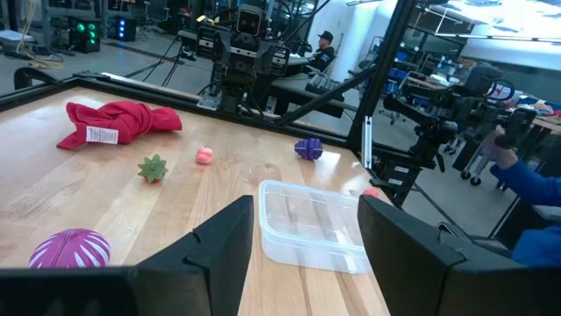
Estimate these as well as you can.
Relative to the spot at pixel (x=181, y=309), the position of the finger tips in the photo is higher.
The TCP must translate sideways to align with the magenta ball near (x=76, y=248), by 18.2 centimetres left.
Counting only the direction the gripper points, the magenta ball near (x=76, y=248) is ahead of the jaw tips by 9.7 centimetres.
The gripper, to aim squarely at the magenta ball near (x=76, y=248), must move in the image down.
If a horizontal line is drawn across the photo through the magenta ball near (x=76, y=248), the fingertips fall above it.
